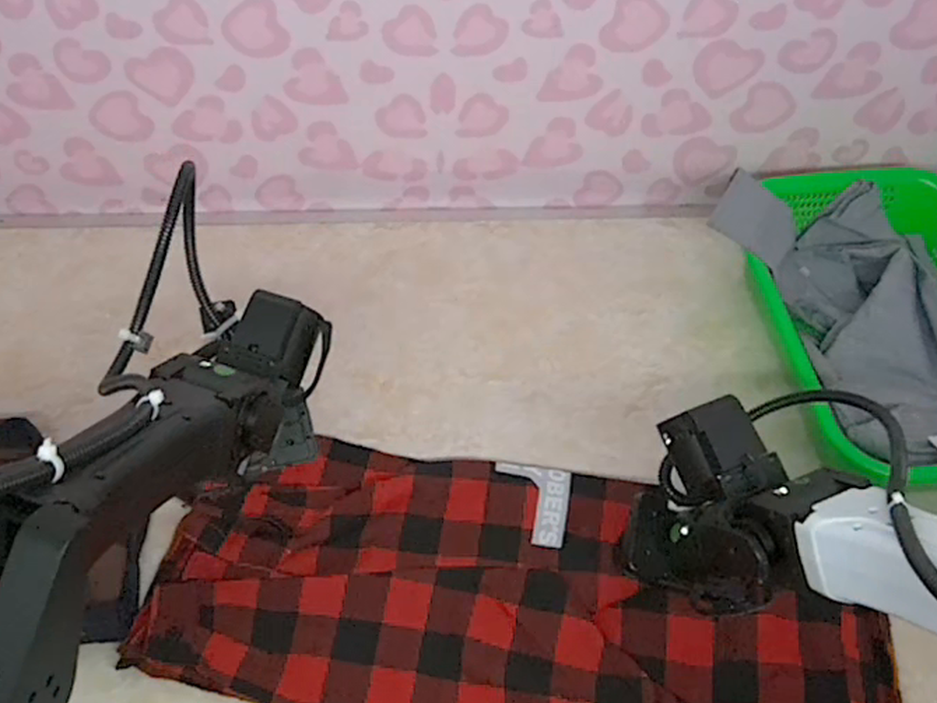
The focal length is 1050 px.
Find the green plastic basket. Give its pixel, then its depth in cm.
(926, 207), 113.4 cm
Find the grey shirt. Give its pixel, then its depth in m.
(915, 373), 1.038 m
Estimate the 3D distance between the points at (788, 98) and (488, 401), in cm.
47.5
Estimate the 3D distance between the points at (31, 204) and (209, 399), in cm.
68.3
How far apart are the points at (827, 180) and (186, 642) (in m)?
0.808
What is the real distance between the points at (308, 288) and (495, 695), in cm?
49.1
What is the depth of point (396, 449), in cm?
103.3
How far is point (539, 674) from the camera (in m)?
0.872
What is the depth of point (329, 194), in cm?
124.5
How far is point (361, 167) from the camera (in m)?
1.217
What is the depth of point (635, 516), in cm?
83.9
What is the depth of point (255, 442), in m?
0.708
